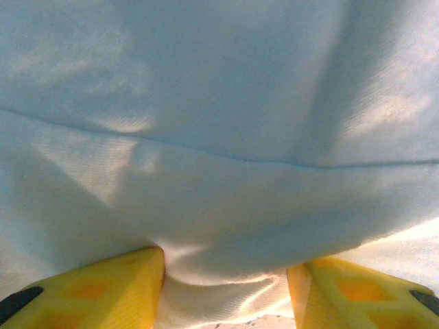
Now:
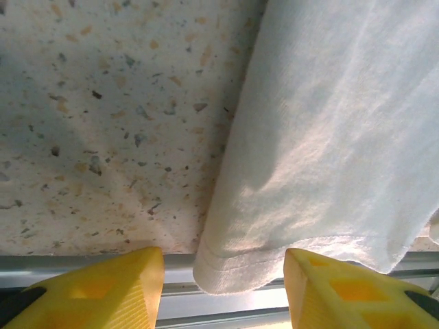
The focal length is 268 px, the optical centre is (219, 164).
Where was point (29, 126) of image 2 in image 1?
out of view
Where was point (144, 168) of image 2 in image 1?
out of view
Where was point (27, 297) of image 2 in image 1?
on the gripper
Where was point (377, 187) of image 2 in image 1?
out of view
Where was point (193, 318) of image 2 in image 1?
out of view
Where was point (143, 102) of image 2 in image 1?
out of view
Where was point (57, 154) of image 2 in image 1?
out of view
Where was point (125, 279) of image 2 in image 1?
on the gripper
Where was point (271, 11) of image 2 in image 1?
out of view
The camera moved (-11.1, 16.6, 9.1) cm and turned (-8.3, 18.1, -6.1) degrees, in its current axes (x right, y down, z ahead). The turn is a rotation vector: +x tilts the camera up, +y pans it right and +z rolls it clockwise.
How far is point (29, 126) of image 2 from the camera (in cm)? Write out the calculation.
In image 1: out of view, so can't triangulate
Depth ≈ 6.3 cm
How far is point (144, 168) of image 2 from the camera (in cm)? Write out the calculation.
In image 1: out of view, so can't triangulate
Depth ≈ 7.8 cm
